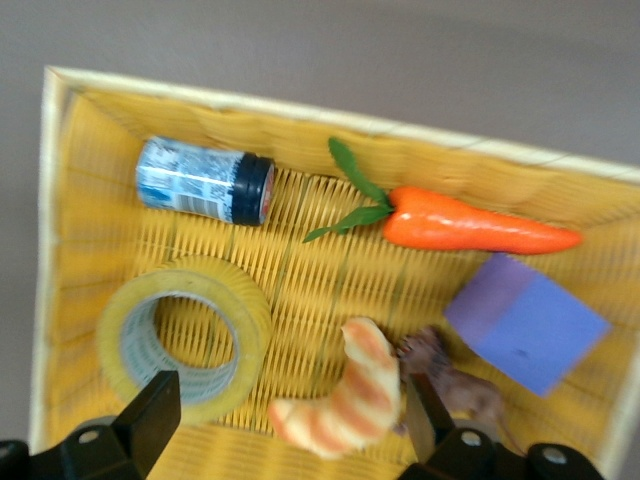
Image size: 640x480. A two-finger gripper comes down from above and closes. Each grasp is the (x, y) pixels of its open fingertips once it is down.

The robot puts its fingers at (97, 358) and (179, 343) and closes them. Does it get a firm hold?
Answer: Yes

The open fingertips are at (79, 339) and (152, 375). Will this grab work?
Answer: No

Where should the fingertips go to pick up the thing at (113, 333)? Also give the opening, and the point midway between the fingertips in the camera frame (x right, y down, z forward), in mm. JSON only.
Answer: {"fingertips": [[126, 269], [170, 308]], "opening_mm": 42, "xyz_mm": [-128, 35, 283]}

